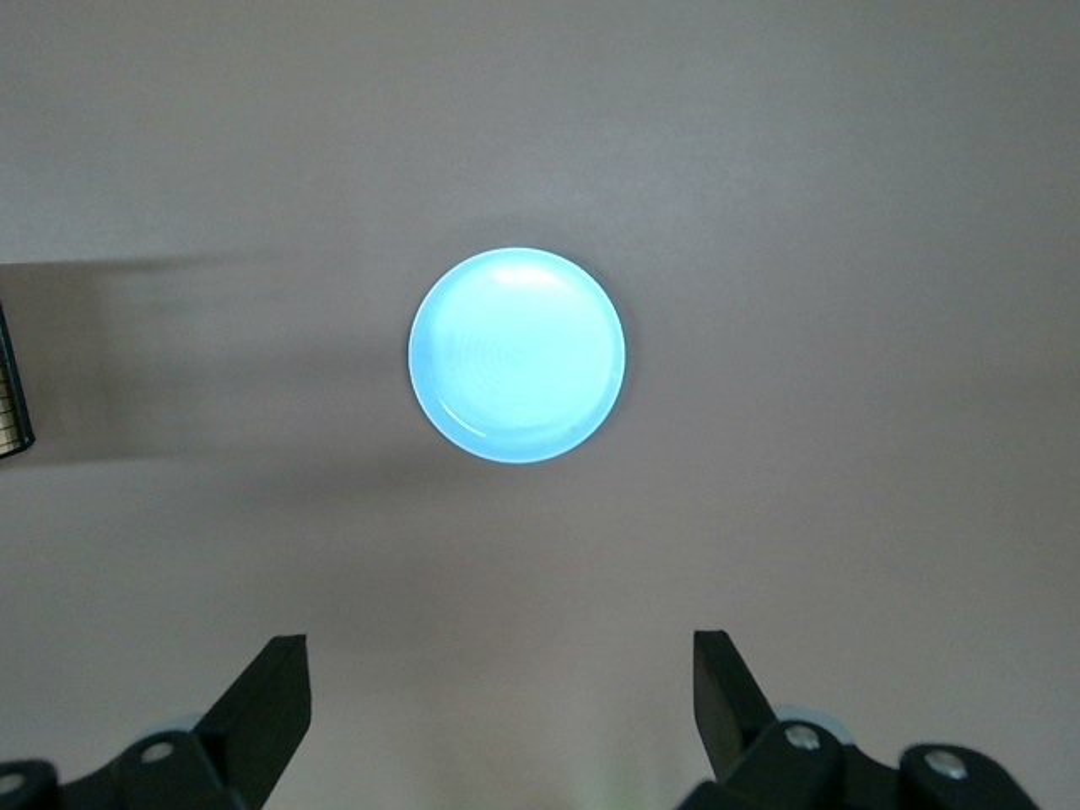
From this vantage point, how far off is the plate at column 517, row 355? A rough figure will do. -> About 57 cm
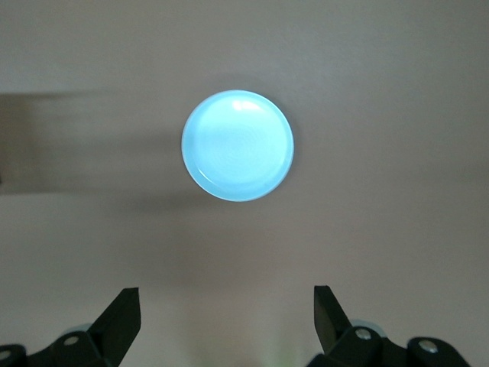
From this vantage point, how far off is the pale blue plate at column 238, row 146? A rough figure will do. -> About 50 cm
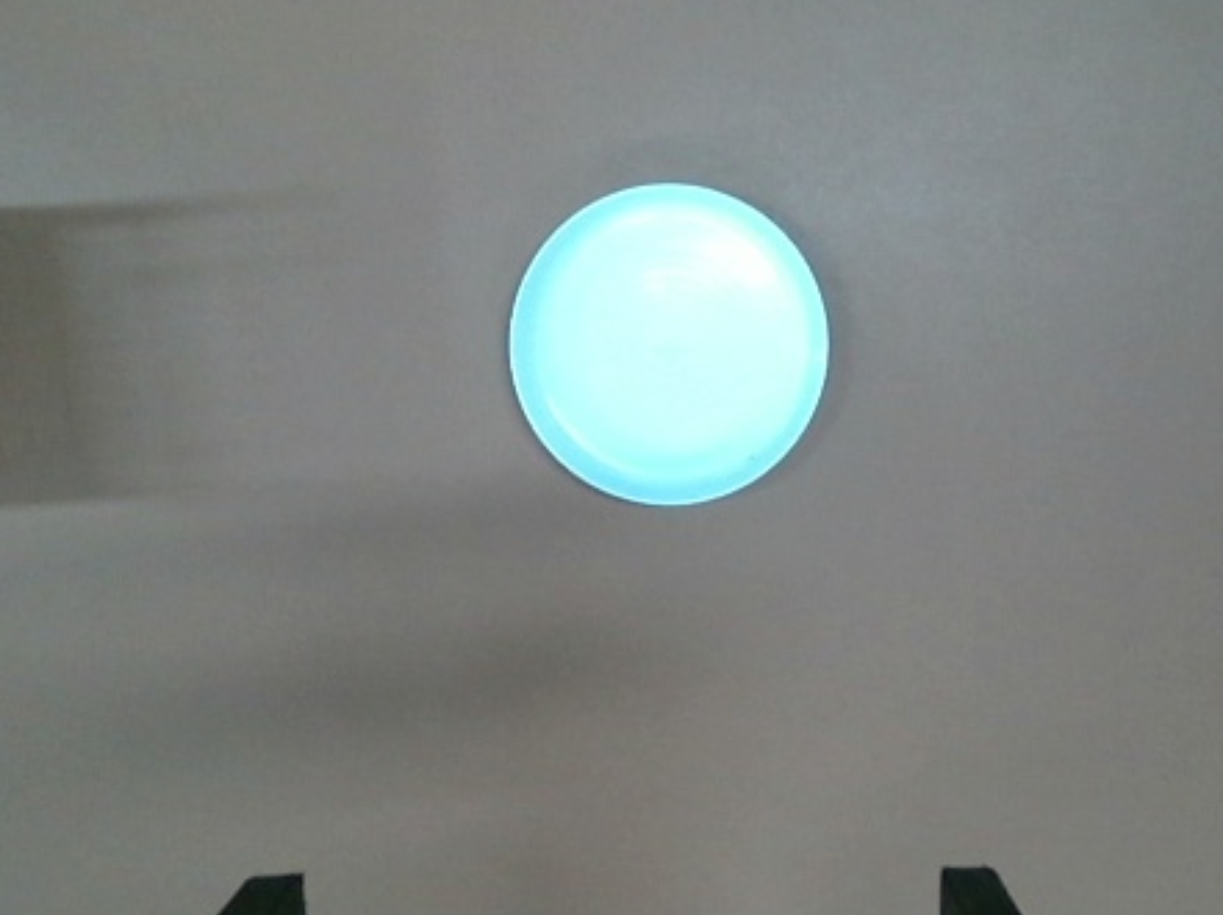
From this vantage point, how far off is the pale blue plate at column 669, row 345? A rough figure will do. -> About 63 cm
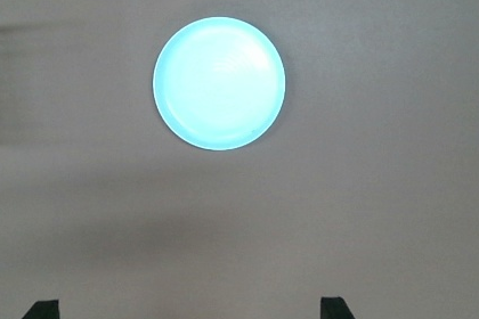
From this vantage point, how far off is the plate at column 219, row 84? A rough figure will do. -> About 63 cm
